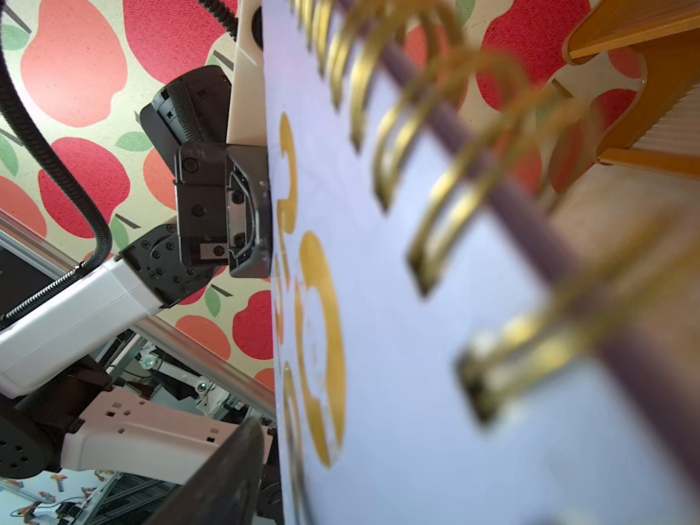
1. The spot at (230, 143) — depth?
185mm from the camera.
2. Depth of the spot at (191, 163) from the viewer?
Around 194mm.
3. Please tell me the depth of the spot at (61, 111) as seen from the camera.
Looks like 565mm.
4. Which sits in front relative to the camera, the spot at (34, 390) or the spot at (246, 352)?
the spot at (34, 390)
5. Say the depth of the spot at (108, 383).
It's 361mm away.
